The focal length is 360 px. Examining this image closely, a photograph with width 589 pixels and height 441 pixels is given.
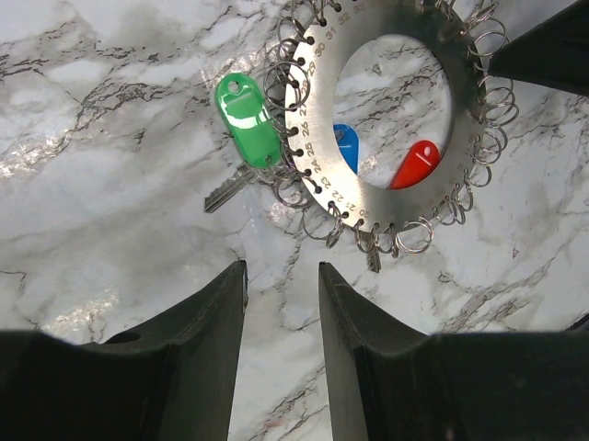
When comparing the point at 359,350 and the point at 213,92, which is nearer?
the point at 359,350

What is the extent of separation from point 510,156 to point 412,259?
4.06 inches

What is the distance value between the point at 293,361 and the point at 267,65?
6.94 inches

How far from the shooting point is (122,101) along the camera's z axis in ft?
0.537

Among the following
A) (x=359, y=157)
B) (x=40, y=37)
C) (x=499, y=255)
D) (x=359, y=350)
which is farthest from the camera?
(x=499, y=255)

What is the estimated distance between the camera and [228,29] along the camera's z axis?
172 millimetres

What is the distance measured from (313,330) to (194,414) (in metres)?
0.163

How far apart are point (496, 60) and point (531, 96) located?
6.2 centimetres

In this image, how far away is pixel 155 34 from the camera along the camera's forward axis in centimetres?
16.2

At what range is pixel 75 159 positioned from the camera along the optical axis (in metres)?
0.163

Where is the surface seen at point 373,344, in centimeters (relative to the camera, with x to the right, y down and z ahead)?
(1.5, 2.3, 6.9)

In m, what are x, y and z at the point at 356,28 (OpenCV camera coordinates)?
(0.032, -0.104, 0.189)

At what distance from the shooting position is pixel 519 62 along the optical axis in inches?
7.94

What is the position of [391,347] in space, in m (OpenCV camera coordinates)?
(0.017, 0.022, 0.065)

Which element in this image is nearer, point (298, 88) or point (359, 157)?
point (298, 88)

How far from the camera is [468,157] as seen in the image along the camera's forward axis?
0.768 ft

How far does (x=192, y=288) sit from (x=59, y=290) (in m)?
0.063

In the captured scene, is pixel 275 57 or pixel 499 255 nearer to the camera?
pixel 275 57

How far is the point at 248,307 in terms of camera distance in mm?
211

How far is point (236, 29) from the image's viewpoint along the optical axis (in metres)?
0.173

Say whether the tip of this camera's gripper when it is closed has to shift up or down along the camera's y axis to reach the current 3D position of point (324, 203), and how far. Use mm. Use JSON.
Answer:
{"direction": "up", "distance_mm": 31}

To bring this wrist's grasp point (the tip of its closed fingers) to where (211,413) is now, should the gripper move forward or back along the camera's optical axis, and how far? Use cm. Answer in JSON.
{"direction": "back", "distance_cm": 6.2}

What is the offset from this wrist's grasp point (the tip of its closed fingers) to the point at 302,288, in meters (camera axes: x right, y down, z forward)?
(0.010, 0.020, 0.071)

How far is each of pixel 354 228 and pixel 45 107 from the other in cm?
16.2

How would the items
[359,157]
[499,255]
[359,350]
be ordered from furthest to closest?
[499,255], [359,157], [359,350]

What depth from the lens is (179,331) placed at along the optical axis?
7.8 centimetres

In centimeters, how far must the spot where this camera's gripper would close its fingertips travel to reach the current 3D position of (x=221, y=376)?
5.8
